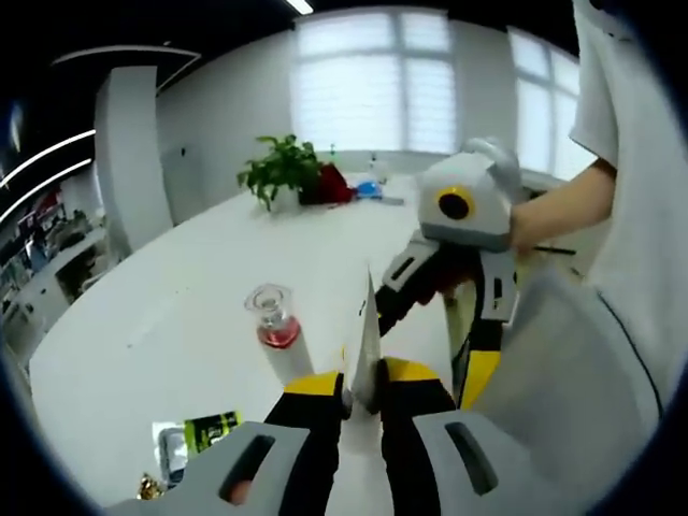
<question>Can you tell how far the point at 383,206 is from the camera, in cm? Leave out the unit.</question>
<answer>98.5</answer>
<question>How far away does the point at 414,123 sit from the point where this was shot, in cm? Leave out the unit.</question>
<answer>196.0</answer>
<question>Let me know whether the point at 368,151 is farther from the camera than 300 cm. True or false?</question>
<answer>False</answer>
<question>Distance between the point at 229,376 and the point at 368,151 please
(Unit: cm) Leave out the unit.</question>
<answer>232.0</answer>
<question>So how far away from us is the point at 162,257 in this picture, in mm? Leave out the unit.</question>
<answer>645</answer>
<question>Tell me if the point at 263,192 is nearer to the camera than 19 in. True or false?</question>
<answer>False</answer>
